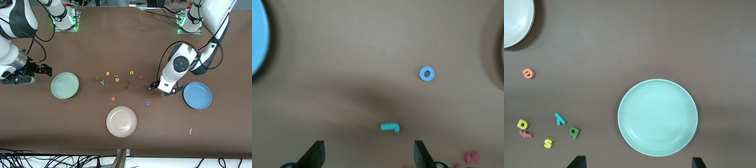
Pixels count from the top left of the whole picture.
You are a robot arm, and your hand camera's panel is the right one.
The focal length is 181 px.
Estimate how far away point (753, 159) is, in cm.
47.7
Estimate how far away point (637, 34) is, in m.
0.45
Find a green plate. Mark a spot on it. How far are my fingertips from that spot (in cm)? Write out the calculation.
Where the fingertips would meet: pixel (640, 161), depth ~ 16.4 cm
Green plate: pixel (658, 117), depth ~ 46.7 cm
Ahead = object depth - fingertip depth = 46.7 - 16.4 = 30.3 cm
Right of the fingertips ~ 2.6 cm
Down from the fingertips ~ -0.3 cm
Straight-line distance = sqrt(ahead**2 + right**2 + down**2) = sqrt(30.3**2 + 2.6**2 + (-0.3)**2) = 30.4 cm
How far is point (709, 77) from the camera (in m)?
0.45
